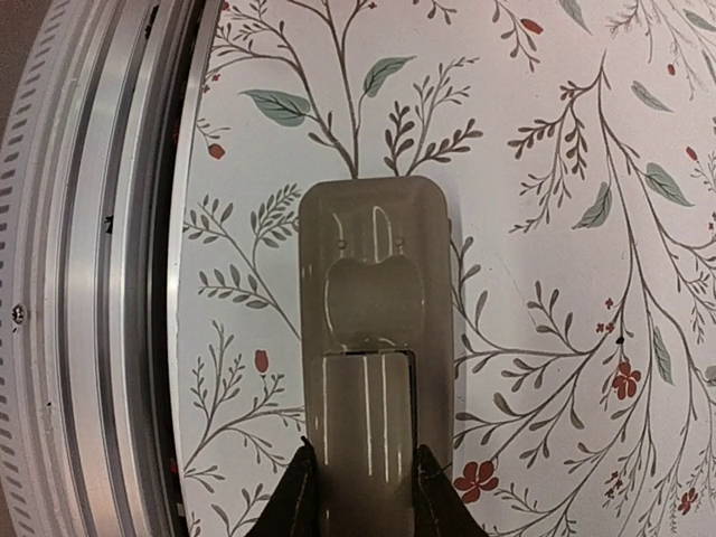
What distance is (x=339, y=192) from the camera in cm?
11.9

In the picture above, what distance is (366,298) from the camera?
0.114 metres

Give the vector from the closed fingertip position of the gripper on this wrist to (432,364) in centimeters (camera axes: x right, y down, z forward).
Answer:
(2.0, -2.3, 1.8)

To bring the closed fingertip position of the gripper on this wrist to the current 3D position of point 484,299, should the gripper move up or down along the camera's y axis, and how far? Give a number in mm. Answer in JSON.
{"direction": "up", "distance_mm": 40}

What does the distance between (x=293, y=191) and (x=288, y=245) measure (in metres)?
0.021

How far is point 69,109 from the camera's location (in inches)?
6.19

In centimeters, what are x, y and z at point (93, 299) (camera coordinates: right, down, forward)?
(-12.2, 1.5, 14.5)

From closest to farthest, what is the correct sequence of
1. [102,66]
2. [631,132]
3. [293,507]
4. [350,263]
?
[293,507], [350,263], [631,132], [102,66]

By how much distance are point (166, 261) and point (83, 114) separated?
101 millimetres

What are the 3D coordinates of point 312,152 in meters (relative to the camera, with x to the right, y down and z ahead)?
(-0.018, -0.044, 0.144)

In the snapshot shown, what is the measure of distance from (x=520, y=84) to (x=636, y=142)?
0.197ft

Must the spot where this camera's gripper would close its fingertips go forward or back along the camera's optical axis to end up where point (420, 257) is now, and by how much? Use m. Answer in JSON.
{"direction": "forward", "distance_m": 0.021}

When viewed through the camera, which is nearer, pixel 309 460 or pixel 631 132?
pixel 309 460

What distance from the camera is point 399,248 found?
114 millimetres

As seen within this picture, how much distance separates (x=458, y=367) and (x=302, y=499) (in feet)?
0.264

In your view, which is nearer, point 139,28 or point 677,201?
point 677,201

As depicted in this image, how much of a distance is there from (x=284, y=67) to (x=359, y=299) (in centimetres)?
10.8

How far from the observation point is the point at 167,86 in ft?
0.518

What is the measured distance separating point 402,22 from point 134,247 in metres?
0.156

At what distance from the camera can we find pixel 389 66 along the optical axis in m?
0.146

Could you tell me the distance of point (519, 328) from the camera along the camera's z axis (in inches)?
5.17

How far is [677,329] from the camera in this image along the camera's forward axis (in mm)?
125

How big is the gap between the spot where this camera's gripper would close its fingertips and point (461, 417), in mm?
51

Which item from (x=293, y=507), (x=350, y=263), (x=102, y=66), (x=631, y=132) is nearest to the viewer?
(x=293, y=507)

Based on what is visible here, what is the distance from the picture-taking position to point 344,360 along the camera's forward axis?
0.088m

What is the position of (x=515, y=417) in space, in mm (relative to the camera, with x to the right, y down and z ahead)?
(58, 57, 128)
